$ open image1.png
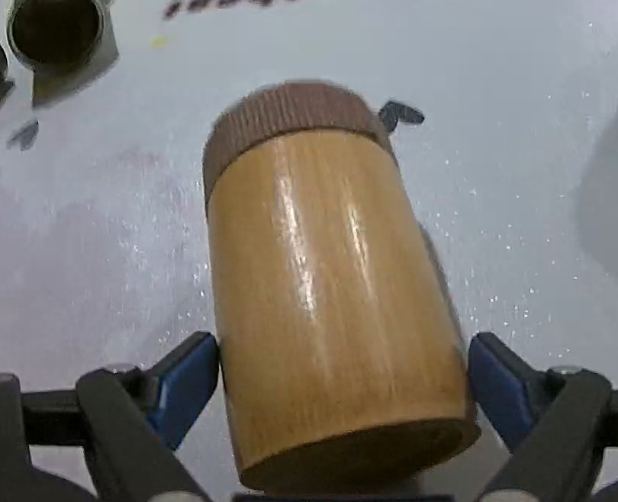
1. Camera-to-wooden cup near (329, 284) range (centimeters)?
12
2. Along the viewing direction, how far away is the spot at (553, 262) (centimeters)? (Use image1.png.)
20
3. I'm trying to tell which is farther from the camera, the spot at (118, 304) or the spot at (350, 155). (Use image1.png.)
spot at (118, 304)
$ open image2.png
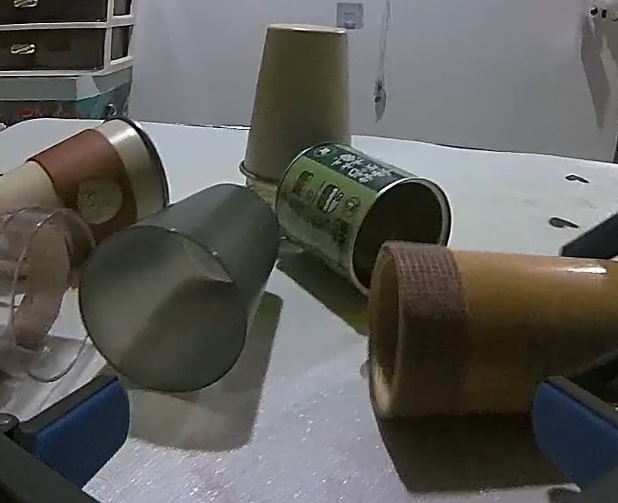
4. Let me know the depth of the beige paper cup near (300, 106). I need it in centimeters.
39
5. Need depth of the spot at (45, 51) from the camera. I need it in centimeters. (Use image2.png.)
103
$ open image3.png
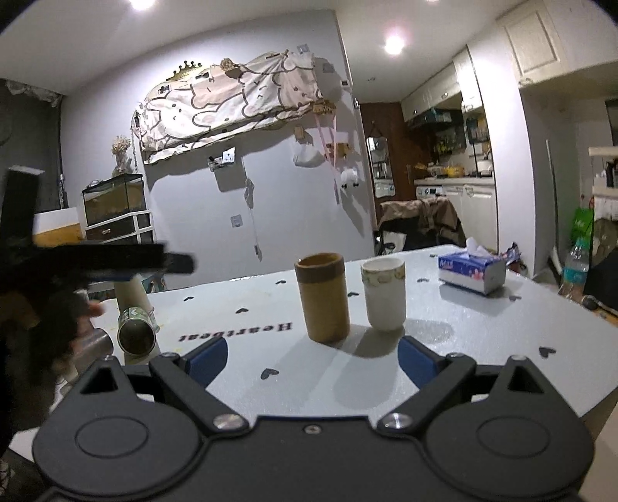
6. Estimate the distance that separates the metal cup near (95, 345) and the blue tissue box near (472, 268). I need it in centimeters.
67
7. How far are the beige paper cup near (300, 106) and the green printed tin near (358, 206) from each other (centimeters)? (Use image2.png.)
11
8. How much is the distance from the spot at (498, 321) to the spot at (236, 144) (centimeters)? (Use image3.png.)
128
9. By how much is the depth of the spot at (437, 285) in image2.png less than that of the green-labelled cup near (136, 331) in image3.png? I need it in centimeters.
20
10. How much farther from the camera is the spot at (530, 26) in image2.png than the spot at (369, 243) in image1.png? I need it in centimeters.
106
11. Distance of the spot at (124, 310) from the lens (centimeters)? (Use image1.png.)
24
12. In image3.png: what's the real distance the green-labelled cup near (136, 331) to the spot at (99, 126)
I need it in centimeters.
147
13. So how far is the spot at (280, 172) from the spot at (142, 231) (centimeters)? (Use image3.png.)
72
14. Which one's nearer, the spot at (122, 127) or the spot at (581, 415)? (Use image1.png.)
spot at (581, 415)
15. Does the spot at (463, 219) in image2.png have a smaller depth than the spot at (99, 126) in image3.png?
Yes
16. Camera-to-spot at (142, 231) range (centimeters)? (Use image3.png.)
119
